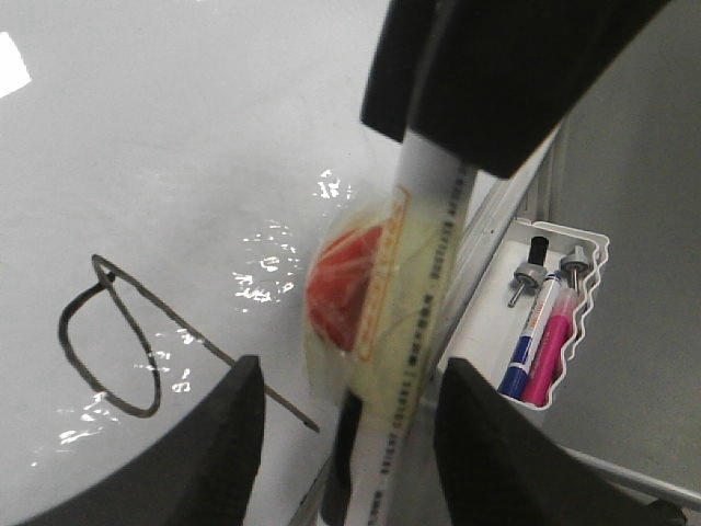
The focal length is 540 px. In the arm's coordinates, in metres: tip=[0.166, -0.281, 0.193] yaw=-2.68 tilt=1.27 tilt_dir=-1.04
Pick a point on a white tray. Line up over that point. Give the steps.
White tray: pixel (490, 317)
Where the gripper would land: (349, 394)
Offset right in the image ≈ 0.078 m
Offset up in the image ≈ 0.260 m
Image right, in the arm's axes = (cos(yaw), sin(yaw)) = (cos(-2.68), sin(-2.68)) = (-0.895, -0.445)
Image up, in the arm's axes = (-sin(yaw), cos(yaw)) = (0.445, -0.895)
Move = offset right · image right + offset up · image up = 0.078 · (-0.895, -0.445) + 0.260 · (0.445, -0.895) = (0.046, -0.267) m
New position = tip + move = (0.166, -0.281) + (0.046, -0.267) = (0.212, -0.548) m
Distance to move = √(0.046² + (-0.267)²) = 0.271 m
Lined up already (within 0.02 m)? 0.271 ≥ 0.02, so no
